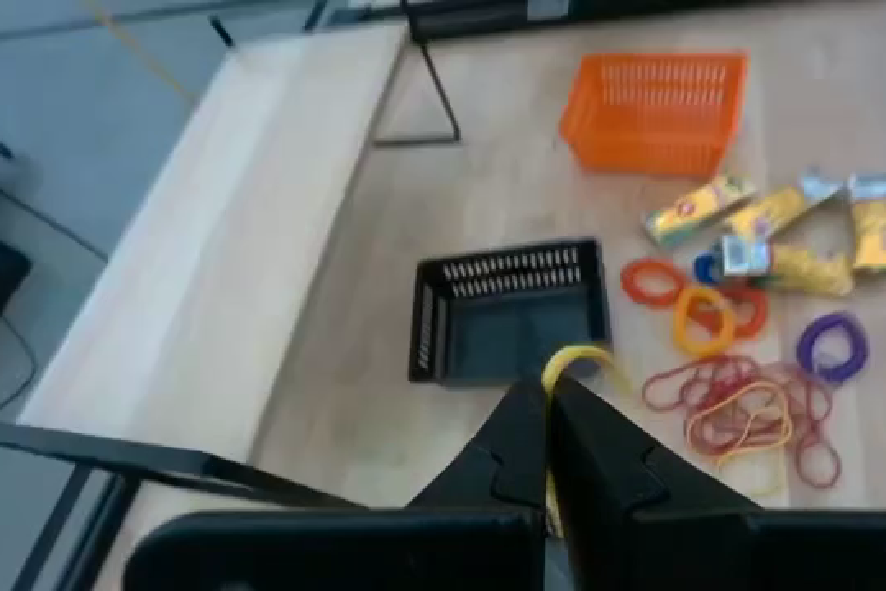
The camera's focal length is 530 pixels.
- Is the purple coil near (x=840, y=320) narrow enough to fit between gripper fingers opened all the way to 10 cm?
Options: No | Yes
- Yes
- When the black basket near (x=509, y=304) is moved to the orange basket near (x=650, y=120), does it go right or left in the photo?
Options: left | right
- right
- In the picture, would the black basket near (x=509, y=304) be moved right or left to get to the purple coil?
Options: left | right
- right
- Which side of the image would the purple coil move toward on its way to the yellow packet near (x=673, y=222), the left or the right?
Options: right | left
- left
- Which way in the image, up or down, should the robot move the orange basket near (x=650, y=120) to put it at the yellow packet?
Options: up | down
- down
- Considering only the vertical axis of the image, is the orange basket near (x=650, y=120) down or up from the black basket near (x=509, y=304)?
Options: down | up
- up
- I need the image direction: is the purple coil up or down from the yellow packet in this shot?
Options: up | down
- down
